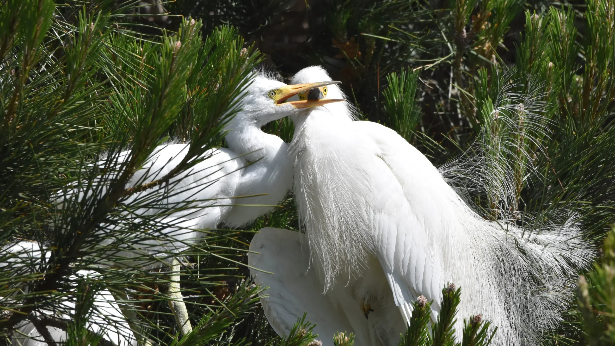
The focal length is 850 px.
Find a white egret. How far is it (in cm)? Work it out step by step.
Pixel: (403, 242)
Edges: (294, 198), (568, 301)
Apparent span = √((568 − 294)² + (301 − 198)²) = 293 px
Real span ≈ 42.0 cm
Depth = focal length × real span / apparent span = 850 × 42.0 / 293 = 121.8 cm
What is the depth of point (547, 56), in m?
1.227
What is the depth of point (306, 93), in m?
1.202
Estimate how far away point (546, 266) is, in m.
1.240
